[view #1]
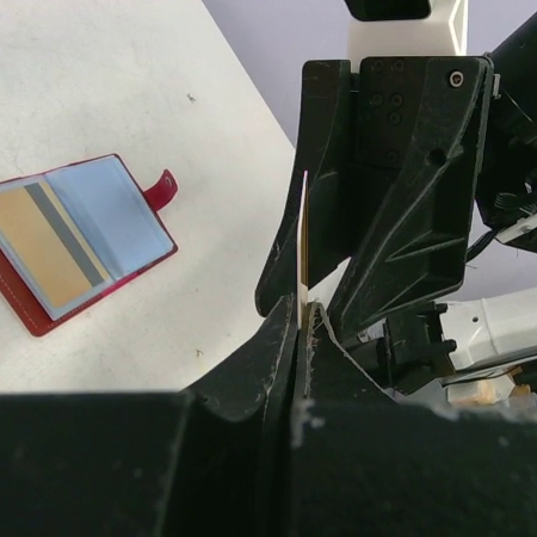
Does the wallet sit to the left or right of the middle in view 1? left
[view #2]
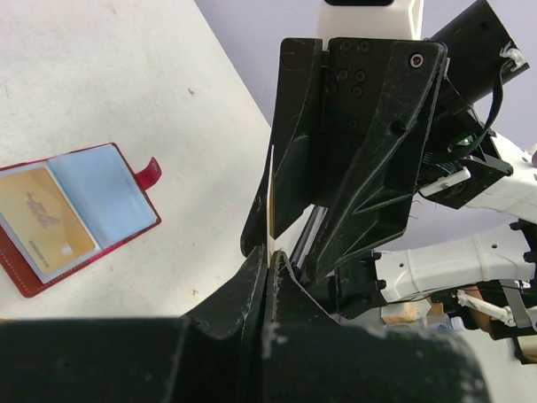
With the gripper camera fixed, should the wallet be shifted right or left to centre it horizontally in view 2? right
